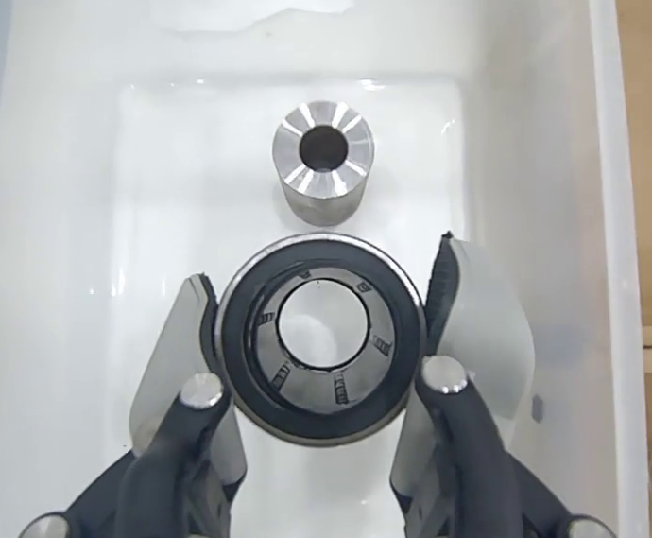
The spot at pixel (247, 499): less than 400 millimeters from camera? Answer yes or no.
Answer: yes
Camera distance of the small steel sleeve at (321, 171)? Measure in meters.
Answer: approx. 0.170 meters
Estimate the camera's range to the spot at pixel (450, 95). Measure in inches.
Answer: approx. 8.7 inches
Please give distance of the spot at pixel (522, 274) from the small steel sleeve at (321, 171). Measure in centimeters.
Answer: approx. 8.5 centimeters
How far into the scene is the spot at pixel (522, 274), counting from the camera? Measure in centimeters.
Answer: approx. 16.8 centimeters
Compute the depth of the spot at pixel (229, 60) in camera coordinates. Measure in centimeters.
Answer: approx. 21.3 centimeters
